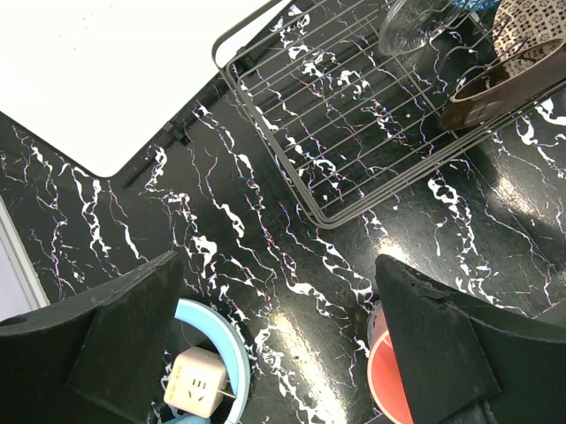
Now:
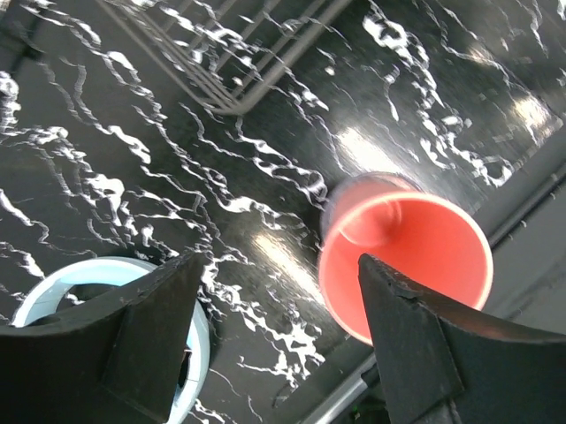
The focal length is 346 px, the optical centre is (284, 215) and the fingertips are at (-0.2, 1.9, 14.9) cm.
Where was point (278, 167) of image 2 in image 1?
[338, 267]
